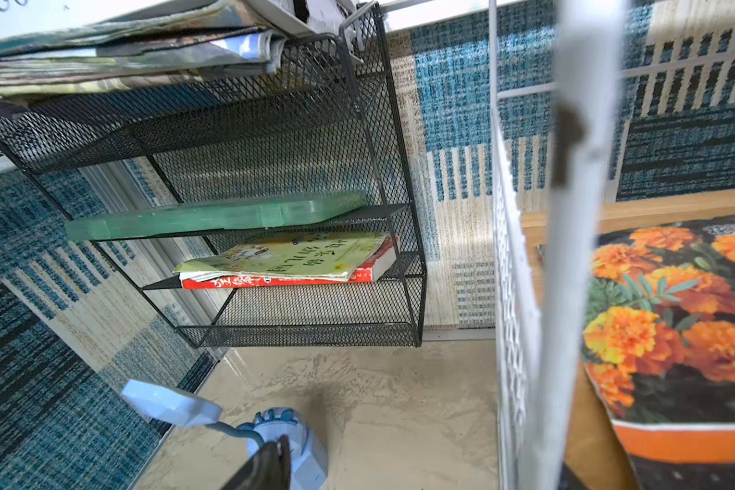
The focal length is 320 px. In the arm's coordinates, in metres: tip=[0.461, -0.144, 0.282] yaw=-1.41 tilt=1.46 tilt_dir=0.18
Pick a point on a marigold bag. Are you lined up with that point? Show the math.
Marigold bag: at (733, 344)
Spot straight below the gripper: (415, 487)
Gap right in the image ≈ 0.116 m
Gap up in the image ≈ 0.030 m
Image right, in the arm's axes = (cos(yaw), sin(yaw)) = (cos(-1.41), sin(-1.41)) = (0.160, -0.987)
Image up, in the arm's axes = (-sin(yaw), cos(yaw)) = (0.987, 0.160)
Move = gap right × image right + gap up × image up = 0.116 × (0.160, -0.987) + 0.030 × (0.987, 0.160) = (0.048, -0.110) m
New position = tip + move = (0.461, -0.144) + (0.048, -0.110) = (0.509, -0.254) m
Distance to move = √(0.048² + (-0.110)²) = 0.120 m
Lined up (within 0.02 m)? 0.120 ≥ 0.02, so no
